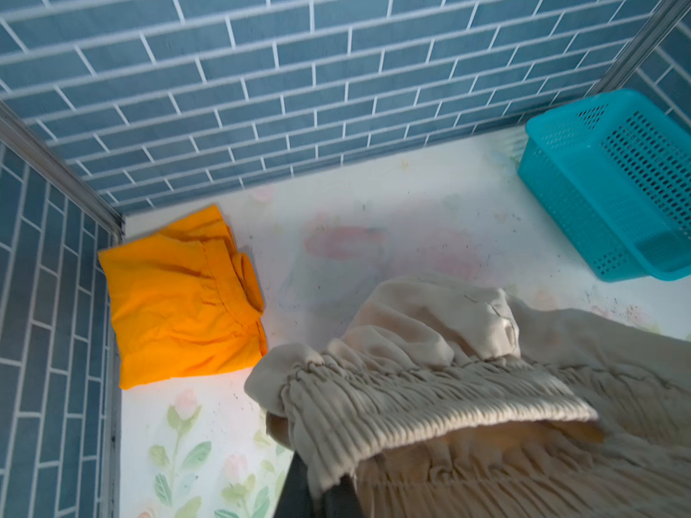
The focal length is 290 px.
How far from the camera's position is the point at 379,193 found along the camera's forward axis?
2.244 ft

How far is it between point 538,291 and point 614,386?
47.5 cm

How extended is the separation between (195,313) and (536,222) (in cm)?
71.6

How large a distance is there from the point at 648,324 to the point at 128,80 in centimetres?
97.1

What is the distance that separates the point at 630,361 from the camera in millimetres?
185

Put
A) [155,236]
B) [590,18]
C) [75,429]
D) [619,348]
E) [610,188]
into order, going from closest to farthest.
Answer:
[619,348] → [75,429] → [155,236] → [590,18] → [610,188]

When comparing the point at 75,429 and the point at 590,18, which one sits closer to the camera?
the point at 75,429

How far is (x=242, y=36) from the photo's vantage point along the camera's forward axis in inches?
17.30

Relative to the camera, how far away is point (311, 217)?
64.4 cm

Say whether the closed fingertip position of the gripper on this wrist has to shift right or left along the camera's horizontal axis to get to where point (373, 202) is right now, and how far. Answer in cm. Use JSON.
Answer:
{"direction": "right", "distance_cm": 6.9}

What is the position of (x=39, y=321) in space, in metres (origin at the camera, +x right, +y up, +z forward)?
(-0.485, -0.091, 0.406)

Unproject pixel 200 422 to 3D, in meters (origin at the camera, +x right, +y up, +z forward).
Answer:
(-0.245, -0.258, 0.452)

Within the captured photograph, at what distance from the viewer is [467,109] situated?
2.396 feet

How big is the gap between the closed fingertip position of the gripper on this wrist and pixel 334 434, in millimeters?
18

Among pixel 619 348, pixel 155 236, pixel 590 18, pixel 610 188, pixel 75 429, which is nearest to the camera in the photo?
pixel 619 348

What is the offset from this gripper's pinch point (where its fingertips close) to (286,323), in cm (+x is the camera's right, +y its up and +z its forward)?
(-10.3, -6.0, 44.8)

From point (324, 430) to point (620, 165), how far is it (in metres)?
0.94

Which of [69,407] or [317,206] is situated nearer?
[69,407]

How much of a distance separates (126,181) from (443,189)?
68.3cm

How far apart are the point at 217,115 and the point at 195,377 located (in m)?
0.44

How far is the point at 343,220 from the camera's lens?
64.5 centimetres

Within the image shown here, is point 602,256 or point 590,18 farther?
point 590,18

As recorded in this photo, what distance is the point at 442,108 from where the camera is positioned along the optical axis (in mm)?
704

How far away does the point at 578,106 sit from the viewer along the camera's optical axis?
2.264ft

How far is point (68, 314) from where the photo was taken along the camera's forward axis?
465 mm

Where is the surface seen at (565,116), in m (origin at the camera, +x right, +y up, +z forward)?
(0.460, 0.278, 0.692)

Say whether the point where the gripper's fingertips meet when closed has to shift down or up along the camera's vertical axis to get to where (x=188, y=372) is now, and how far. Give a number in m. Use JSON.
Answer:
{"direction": "down", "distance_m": 0.129}
